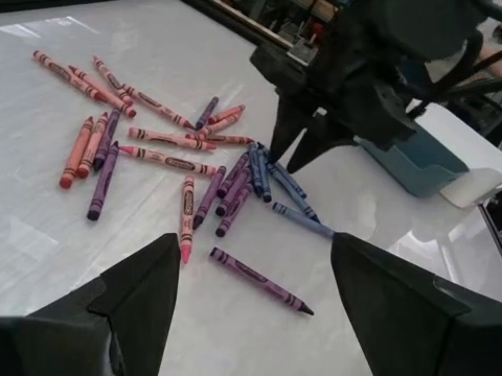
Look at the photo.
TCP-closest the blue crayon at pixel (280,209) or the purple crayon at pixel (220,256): The purple crayon
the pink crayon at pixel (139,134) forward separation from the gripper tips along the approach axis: 0.197 meters
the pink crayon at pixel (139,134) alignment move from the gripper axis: Left by 0.085 meters, up by 0.000 meters
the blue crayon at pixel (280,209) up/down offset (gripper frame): Down by 0.068 meters
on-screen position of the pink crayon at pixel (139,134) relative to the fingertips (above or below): Above
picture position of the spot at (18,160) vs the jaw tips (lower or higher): Higher
